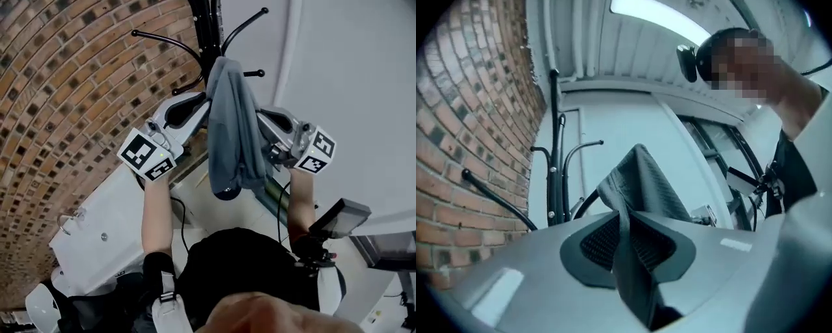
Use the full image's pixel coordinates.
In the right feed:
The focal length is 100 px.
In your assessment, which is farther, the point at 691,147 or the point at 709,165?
the point at 709,165

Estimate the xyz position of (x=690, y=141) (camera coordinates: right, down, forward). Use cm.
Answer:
(66.6, -23.9, 91.1)

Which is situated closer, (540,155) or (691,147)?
(540,155)

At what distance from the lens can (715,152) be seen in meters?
1.408

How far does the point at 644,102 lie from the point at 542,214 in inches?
58.03

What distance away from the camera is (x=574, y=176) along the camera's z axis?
622mm

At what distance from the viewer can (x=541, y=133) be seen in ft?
2.339

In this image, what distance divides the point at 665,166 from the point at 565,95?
135.4 centimetres

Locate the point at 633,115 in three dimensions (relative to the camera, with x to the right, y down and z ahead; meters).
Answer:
(0.097, -0.513, 0.978)

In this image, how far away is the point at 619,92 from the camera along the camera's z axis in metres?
1.190

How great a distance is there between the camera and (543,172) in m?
0.591

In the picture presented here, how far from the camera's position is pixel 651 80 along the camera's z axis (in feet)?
4.118

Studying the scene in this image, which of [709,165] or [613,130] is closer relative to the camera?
[613,130]

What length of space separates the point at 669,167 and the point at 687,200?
0.279 metres

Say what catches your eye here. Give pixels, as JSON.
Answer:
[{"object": "ribbed ceiling", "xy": [632, 56]}, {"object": "strip light", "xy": [661, 15]}]

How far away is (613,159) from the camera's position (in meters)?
0.714

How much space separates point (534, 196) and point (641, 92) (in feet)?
5.521

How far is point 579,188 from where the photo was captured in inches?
23.33
